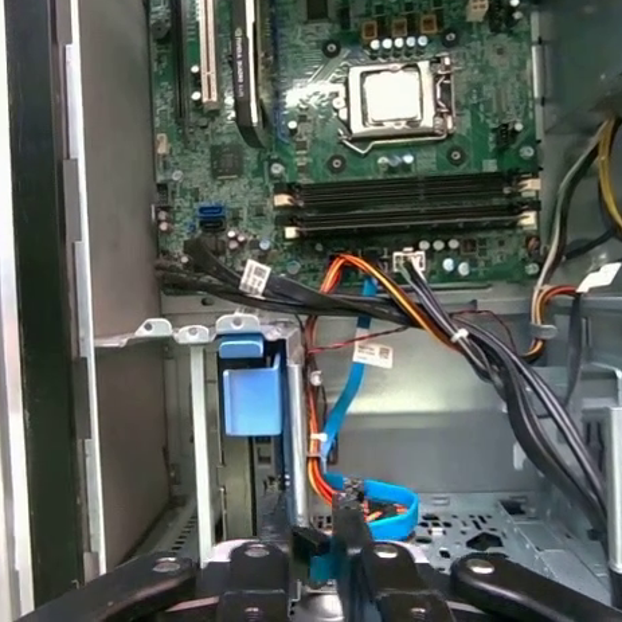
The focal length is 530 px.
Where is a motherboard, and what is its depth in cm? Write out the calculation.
Position in the image: (339, 114)
Edges: (155, 130), (535, 130)
Apparent span = 535 − 155 = 380 px
True span ≈ 24.3 cm
Distance = focal length × true span ÷ apparent span = 530 × 24.3 ÷ 380 = 33.9 cm
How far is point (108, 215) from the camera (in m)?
0.27
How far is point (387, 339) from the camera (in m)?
0.36
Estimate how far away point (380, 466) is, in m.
0.36
